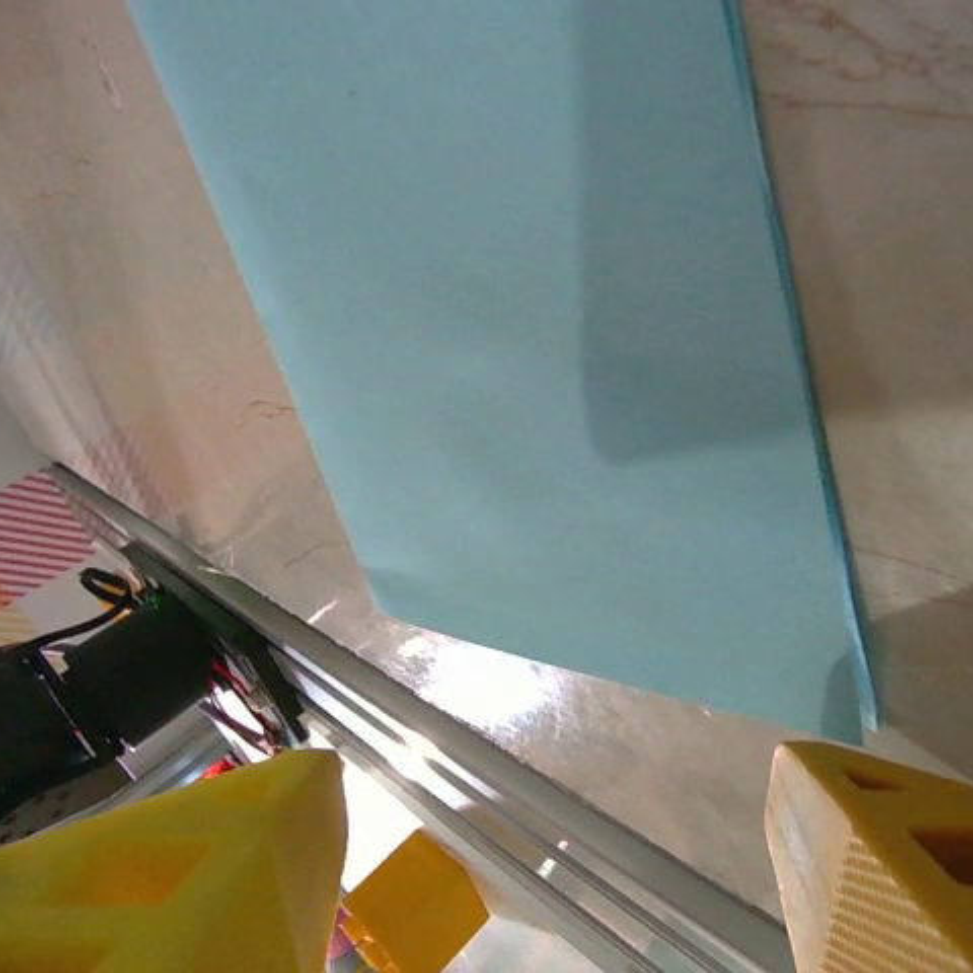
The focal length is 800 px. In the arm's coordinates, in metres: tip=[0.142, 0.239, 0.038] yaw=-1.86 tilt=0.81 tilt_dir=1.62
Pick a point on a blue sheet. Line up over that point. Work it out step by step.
Blue sheet: pixel (495, 207)
Where the gripper would land: (712, 636)
Error right in the picture: about -0.035 m
Error up in the picture: about 0.052 m
Picture right, in the arm's axes = (cos(yaw), sin(yaw)) = (cos(-1.86), sin(-1.86)) = (-0.285, -0.958)
Picture up, in the arm's axes = (-sin(yaw), cos(yaw)) = (0.958, -0.285)
Move = error right * picture right + error up * picture up = -0.035 * (-0.285, -0.958) + 0.052 * (0.958, -0.285) = (0.060, 0.019) m
Goal = tip + move = (0.142, 0.239) + (0.060, 0.019) = (0.202, 0.258) m
Length of the move = sqrt(0.060^2 + 0.019^2) = 0.063 m
Lined up before moving (within 0.02 m)? 0.063 >= 0.02, so no
